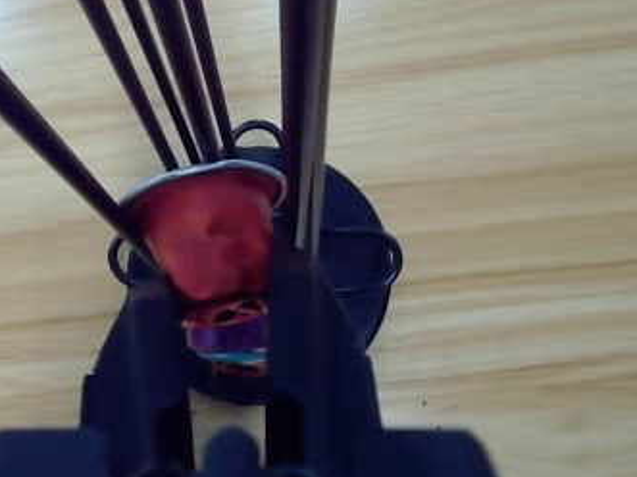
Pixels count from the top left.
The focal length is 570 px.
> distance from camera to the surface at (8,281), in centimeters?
Roughly 23.5 cm.
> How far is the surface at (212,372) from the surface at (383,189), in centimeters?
Estimated: 11.0 cm.
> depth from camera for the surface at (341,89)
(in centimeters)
The depth is 27.2 cm.
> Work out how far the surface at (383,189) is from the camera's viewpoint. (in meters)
Somewhere near 0.259 m.
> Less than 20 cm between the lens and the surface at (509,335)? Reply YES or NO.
NO.
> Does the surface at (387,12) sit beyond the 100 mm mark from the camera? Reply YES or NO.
YES.
